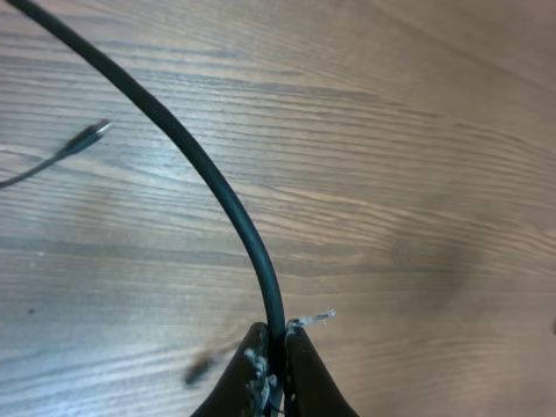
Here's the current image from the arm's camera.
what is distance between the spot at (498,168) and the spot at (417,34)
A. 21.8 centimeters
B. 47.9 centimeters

A

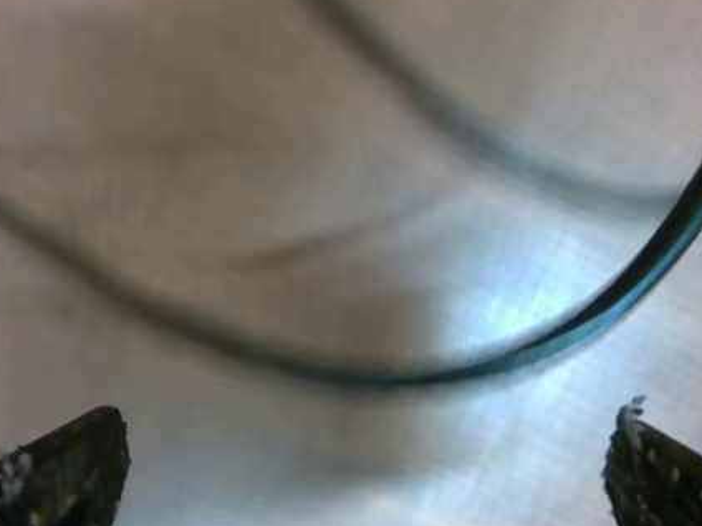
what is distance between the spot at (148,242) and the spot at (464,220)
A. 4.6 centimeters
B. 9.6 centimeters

B

